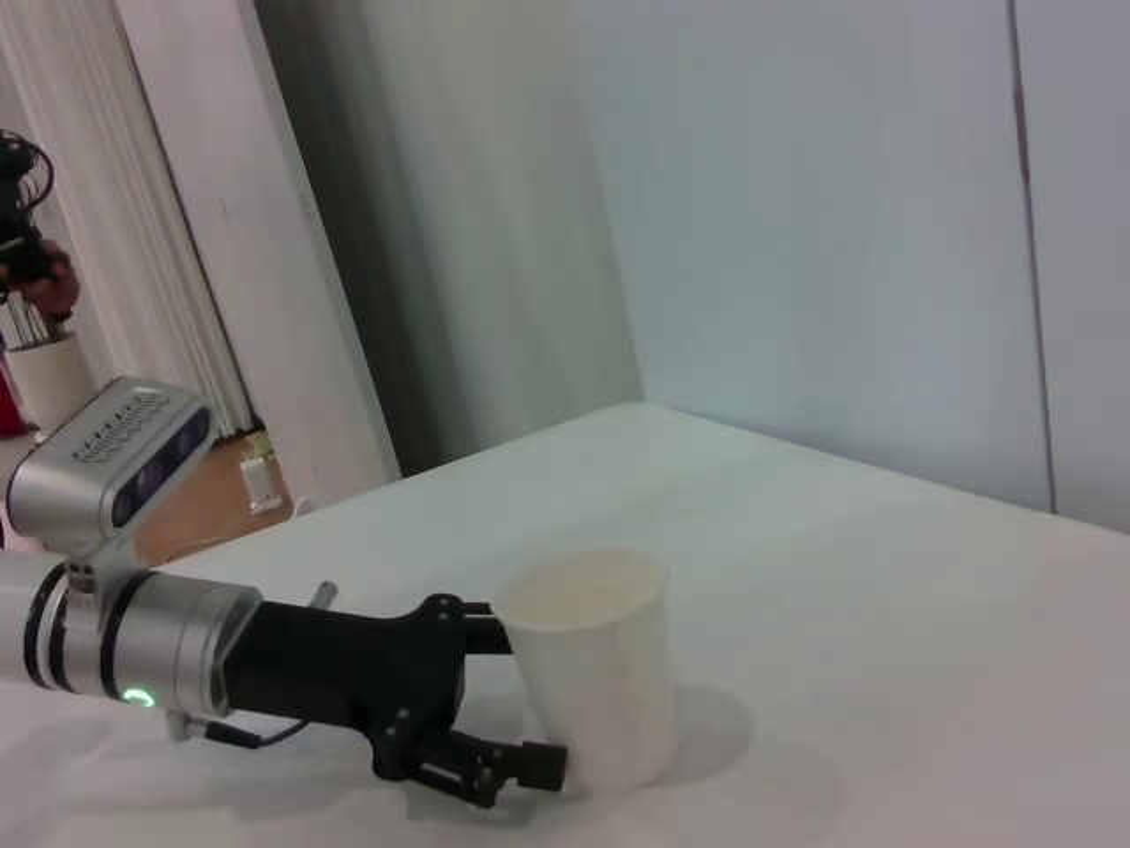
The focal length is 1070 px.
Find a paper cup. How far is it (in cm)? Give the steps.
Position in the image: (592, 681)
Opposite edges: (577, 551), (598, 792)
Apparent size = sqrt((598 - 577)**2 + (792 - 551)**2) = 242 px
True size ~ 9.7 cm
Distance = focal length * true size / apparent size = 1070 * 9.7 / 242 = 42.9 cm
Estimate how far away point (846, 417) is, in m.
0.688
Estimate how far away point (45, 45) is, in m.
2.537
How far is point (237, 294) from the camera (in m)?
2.230
